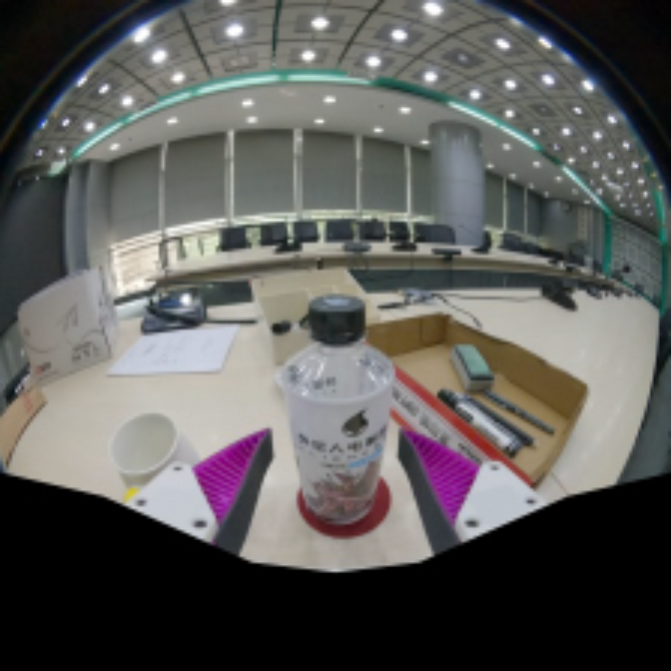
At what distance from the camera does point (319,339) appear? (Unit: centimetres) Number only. 13.3
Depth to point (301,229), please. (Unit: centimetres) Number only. 474.5
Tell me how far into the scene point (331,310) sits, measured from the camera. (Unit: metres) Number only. 0.124
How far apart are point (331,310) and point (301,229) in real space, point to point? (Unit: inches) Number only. 200.3
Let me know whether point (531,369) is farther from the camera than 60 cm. Nope.
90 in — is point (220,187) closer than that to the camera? Nope.
